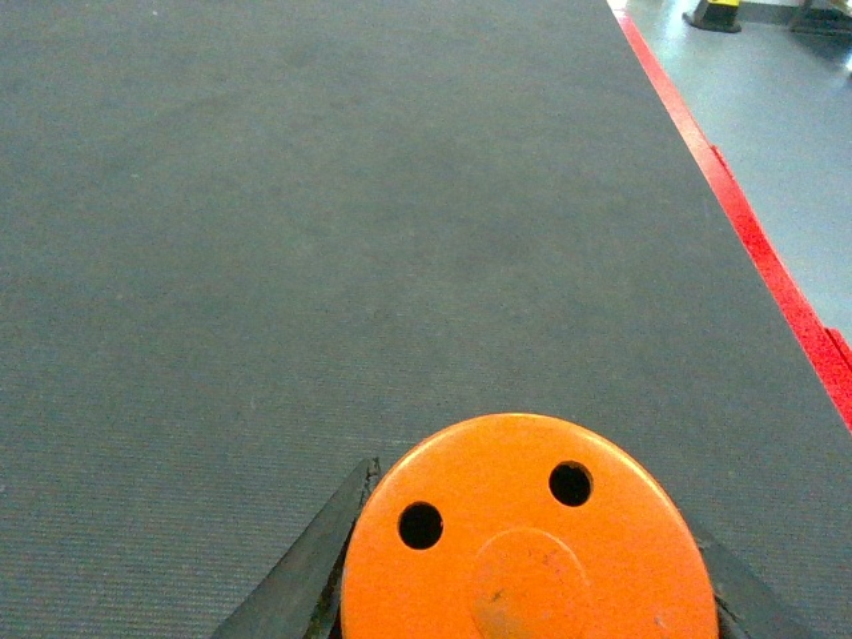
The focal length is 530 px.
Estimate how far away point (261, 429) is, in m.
0.278
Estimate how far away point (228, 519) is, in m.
0.245
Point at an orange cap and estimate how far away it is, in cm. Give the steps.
Pixel: (526, 531)
Opposite edges: (356, 525), (686, 525)
Apparent size = 686 - 356 = 330 px
Physical size: about 4.3 cm
Distance = focal length * physical size / apparent size = 530 * 4.3 / 330 = 6.9 cm
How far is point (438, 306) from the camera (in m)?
0.353
